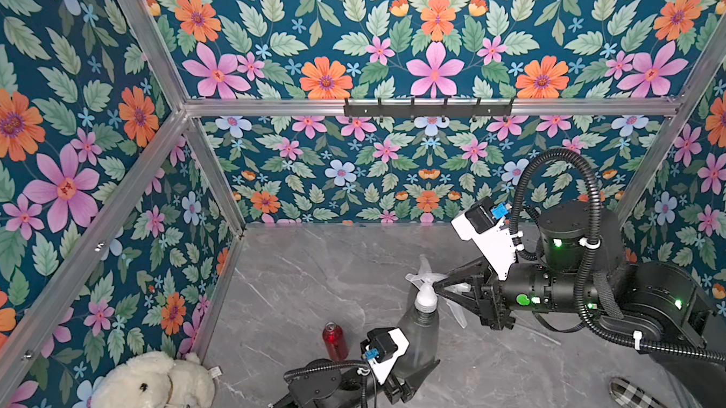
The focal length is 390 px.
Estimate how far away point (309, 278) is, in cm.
110.7
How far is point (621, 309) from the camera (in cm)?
37.7
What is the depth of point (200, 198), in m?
1.08
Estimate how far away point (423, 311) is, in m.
0.56
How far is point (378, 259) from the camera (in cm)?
115.0
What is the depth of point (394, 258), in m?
1.15
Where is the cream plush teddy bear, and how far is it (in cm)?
(168, 397), 77.0 cm
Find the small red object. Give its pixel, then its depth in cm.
(333, 335), 88.0 cm
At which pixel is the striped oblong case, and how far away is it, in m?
(625, 392), 0.861 m
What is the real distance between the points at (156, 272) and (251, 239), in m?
0.33
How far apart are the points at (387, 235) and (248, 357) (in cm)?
52.4
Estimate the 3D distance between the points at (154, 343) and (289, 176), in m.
0.55
